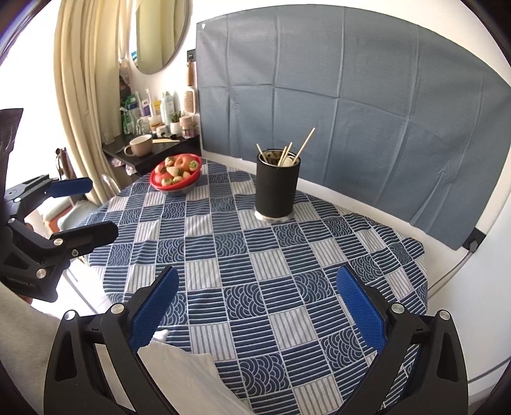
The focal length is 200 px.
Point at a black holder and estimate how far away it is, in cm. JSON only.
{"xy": [275, 188], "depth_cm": 45.7}
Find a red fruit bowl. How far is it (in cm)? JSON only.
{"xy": [195, 175], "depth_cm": 56.0}
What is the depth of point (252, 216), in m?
0.537
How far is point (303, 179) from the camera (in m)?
0.675
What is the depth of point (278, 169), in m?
0.425
